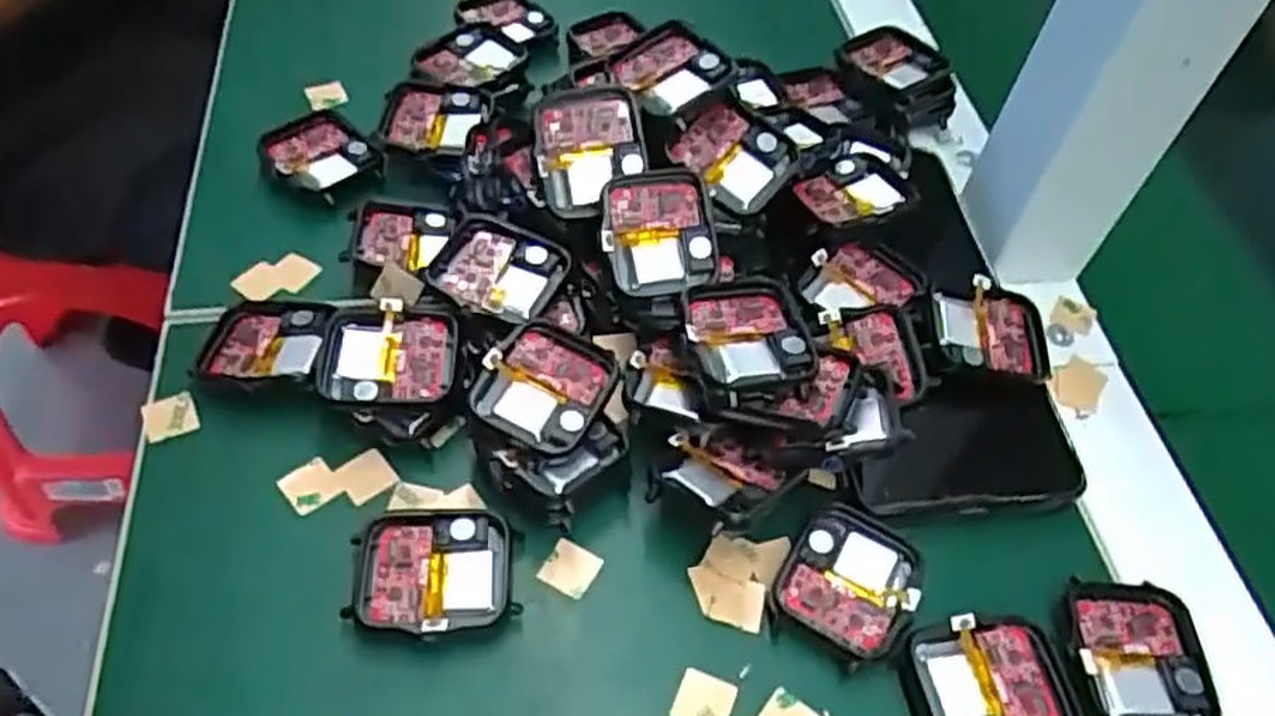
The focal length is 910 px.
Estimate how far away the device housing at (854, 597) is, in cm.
27.2
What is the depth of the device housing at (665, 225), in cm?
30.6
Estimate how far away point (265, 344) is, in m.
0.297
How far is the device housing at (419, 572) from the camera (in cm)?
26.3
